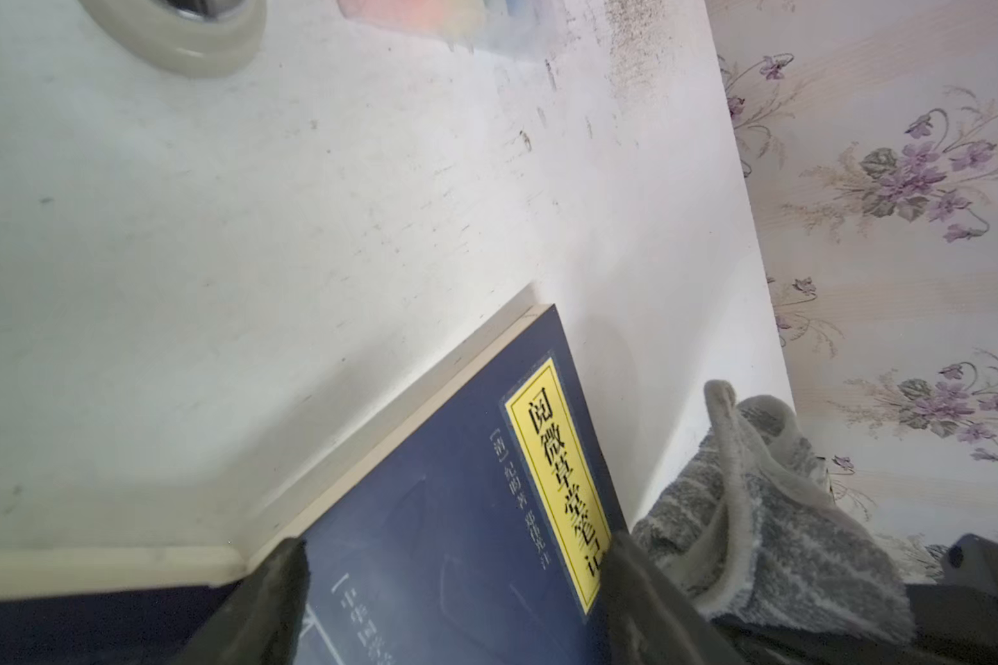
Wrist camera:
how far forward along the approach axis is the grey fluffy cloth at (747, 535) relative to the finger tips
1.7 in.
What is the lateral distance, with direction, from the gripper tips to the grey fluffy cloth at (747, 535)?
Right by 4.1 in.
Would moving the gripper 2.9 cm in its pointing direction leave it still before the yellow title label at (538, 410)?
Yes.
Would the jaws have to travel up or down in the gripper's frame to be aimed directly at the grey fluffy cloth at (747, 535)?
Down.
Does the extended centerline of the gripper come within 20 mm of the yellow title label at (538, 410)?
No.
